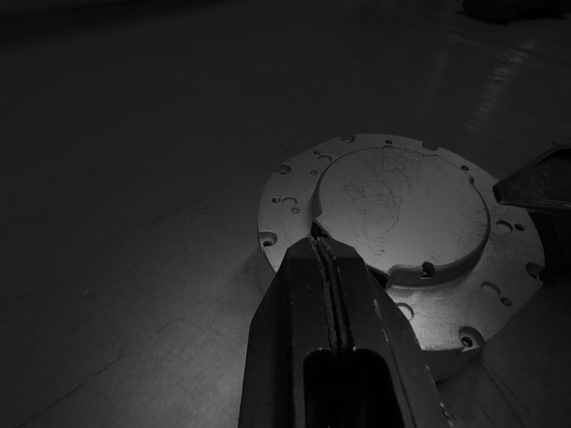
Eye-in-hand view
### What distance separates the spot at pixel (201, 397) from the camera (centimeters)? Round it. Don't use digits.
Eleven centimetres

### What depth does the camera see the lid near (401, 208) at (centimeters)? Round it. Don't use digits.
Eleven centimetres

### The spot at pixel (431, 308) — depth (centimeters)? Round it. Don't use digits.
Ten centimetres

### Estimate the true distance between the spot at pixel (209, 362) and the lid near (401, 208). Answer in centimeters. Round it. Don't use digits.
Eight centimetres

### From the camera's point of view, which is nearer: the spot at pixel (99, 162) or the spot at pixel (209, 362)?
The spot at pixel (209, 362)

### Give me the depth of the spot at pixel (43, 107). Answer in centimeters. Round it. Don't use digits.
Twenty-four centimetres

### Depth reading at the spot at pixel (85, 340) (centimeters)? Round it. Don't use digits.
Twelve centimetres

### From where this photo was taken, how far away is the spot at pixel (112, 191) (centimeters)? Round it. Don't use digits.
Eighteen centimetres

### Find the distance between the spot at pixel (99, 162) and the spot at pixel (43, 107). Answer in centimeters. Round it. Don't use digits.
Nine centimetres

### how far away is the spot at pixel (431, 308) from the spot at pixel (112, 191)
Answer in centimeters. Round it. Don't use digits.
Sixteen centimetres

